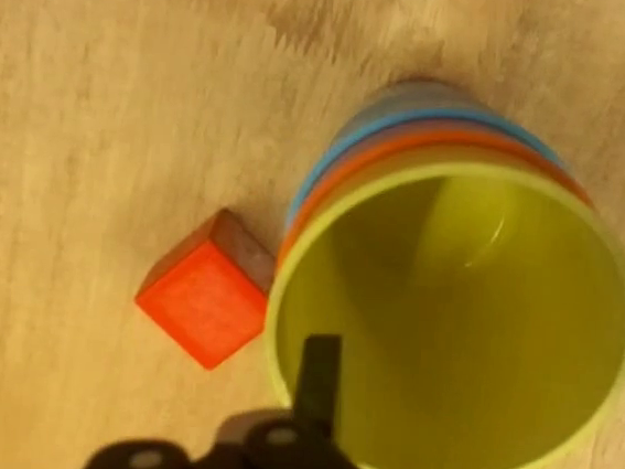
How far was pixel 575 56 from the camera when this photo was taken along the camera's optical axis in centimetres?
26.2

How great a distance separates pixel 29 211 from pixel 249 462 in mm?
208

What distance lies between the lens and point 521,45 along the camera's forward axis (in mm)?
262

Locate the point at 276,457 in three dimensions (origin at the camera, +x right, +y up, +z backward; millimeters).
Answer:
(-5, -31, -113)

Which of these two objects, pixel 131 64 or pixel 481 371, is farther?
pixel 131 64

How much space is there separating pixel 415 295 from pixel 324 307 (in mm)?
48

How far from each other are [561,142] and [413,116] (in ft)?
0.301

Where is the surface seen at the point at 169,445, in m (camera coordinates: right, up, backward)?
(-0.021, -0.030, -0.117)

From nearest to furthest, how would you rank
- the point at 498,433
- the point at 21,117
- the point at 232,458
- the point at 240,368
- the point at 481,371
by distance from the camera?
the point at 232,458 → the point at 498,433 → the point at 481,371 → the point at 21,117 → the point at 240,368

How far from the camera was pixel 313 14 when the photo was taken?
26.3cm

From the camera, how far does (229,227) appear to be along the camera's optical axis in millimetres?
283

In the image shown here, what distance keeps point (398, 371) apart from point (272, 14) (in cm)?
12.0

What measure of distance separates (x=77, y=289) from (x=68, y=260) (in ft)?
0.039

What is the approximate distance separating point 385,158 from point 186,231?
13.1 centimetres

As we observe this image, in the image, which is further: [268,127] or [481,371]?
[268,127]

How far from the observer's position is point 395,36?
0.865ft

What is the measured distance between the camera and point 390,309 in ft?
0.836

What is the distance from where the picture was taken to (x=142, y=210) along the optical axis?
293 millimetres

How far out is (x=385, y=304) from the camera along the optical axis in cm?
25.6

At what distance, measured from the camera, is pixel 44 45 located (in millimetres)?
273

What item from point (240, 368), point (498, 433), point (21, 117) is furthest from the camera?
point (240, 368)

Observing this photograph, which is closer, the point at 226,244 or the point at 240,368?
the point at 226,244

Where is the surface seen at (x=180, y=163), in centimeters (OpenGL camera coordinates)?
(-4.5, 2.4, -28.5)
